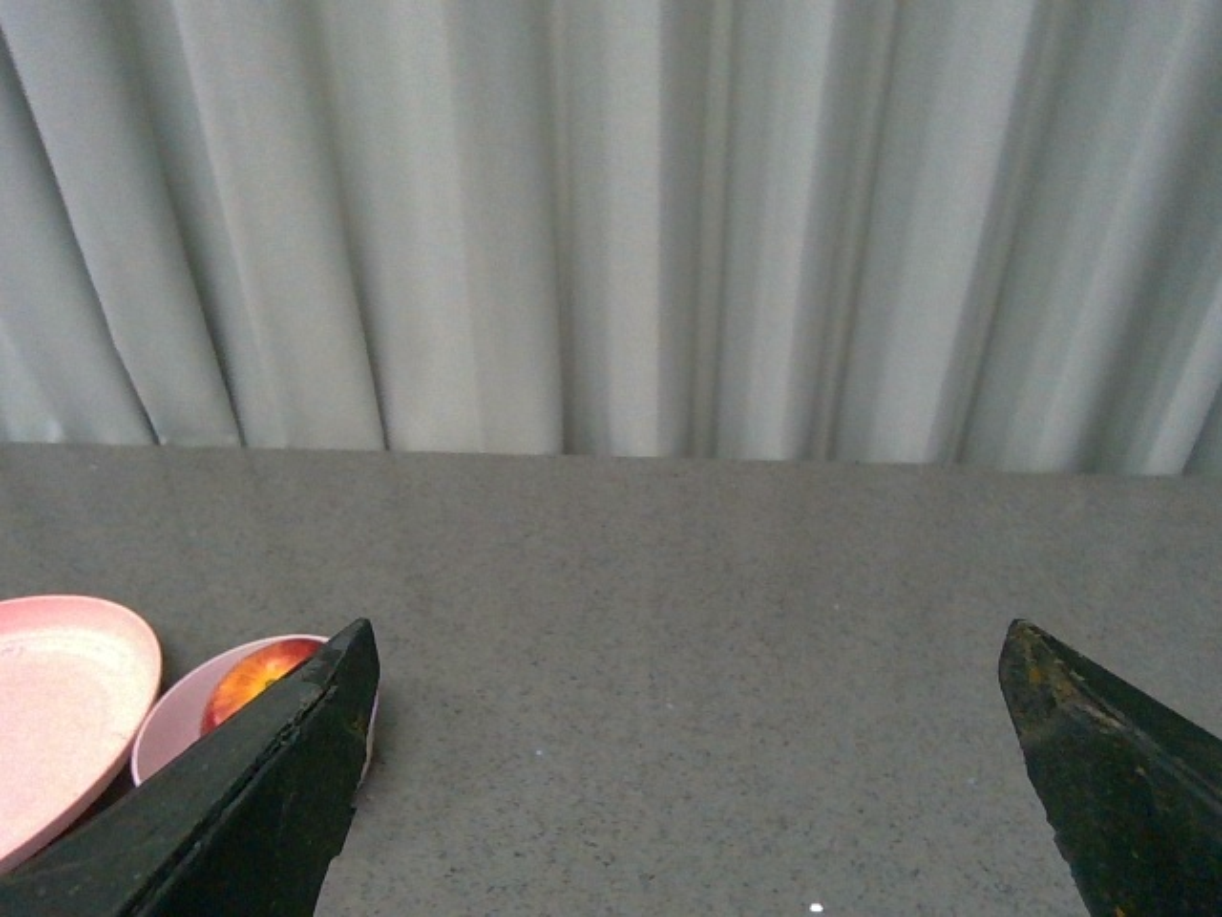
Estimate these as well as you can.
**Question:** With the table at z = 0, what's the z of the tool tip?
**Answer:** 28.4 centimeters

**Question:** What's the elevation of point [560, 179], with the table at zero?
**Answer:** 25.1 centimeters

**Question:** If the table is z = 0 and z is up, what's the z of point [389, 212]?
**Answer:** 22.7 centimeters

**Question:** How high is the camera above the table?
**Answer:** 35.3 centimeters

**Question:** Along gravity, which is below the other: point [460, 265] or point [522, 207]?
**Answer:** point [460, 265]

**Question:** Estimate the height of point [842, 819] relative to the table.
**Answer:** 0.0 centimeters

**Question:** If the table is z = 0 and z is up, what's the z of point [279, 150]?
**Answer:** 27.9 centimeters

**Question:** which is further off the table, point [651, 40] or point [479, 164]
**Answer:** point [651, 40]

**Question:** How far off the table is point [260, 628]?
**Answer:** 0.0 centimeters

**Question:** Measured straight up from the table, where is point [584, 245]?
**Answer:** 19.6 centimeters

